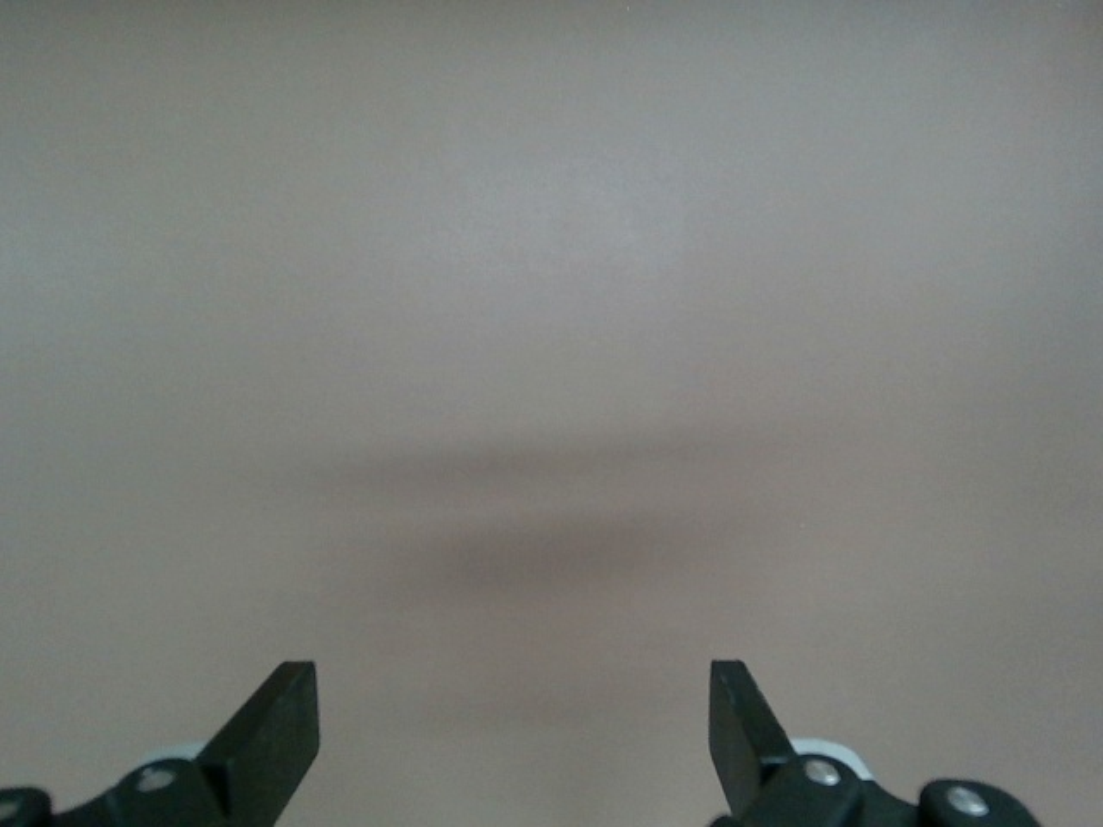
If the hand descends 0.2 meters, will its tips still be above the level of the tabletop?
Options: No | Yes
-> Yes
